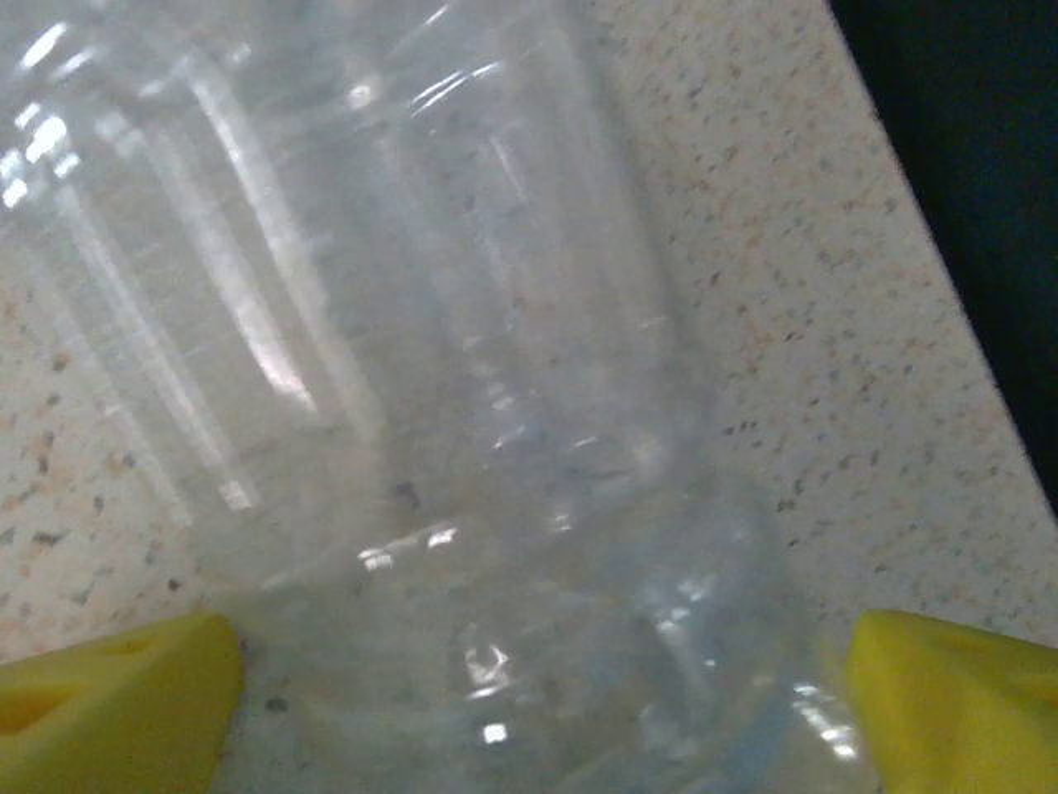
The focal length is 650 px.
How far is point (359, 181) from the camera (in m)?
0.123
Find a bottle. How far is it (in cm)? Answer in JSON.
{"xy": [336, 240], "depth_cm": 11.9}
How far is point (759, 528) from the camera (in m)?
0.139
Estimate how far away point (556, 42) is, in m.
0.150
